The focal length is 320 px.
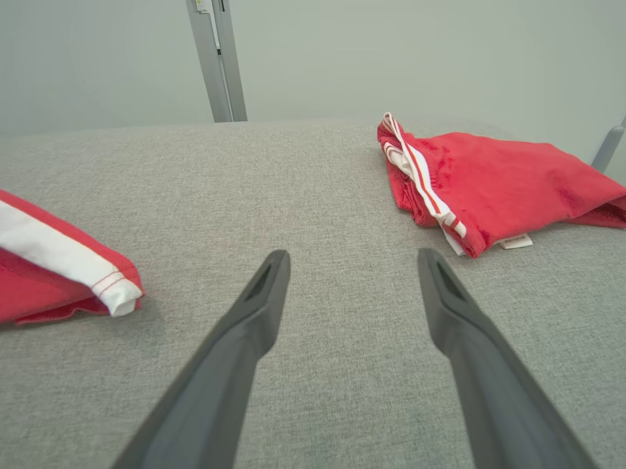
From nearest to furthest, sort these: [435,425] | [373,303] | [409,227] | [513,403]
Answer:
[513,403] → [435,425] → [373,303] → [409,227]

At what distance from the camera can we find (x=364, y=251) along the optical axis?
0.229 metres

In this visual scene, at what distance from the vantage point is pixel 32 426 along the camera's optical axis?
0.508ft

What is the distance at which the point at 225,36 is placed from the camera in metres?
0.597

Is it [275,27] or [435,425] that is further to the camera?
[275,27]

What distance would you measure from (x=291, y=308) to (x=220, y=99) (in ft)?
1.980

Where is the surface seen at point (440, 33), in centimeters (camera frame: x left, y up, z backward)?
(-25.2, 39.9, -60.5)

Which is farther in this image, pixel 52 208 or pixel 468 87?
pixel 468 87

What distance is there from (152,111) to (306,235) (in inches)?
23.56

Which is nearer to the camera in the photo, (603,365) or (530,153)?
(603,365)

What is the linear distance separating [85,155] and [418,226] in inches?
13.48

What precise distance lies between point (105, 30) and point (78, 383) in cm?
64.9

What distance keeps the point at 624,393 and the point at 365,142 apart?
0.996 ft

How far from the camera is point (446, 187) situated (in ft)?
0.851

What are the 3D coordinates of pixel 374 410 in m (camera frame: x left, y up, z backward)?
(-0.030, -0.087, -0.155)

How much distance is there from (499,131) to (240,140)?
353mm

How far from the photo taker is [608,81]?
0.686 meters

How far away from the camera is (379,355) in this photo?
0.571ft

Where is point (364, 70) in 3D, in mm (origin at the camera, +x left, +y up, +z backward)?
(-106, 338, -645)

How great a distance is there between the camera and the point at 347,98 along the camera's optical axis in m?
0.681

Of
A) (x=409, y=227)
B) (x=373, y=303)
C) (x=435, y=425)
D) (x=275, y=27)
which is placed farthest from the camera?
(x=275, y=27)

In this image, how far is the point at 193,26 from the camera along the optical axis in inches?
23.04

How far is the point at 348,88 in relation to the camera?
666 millimetres
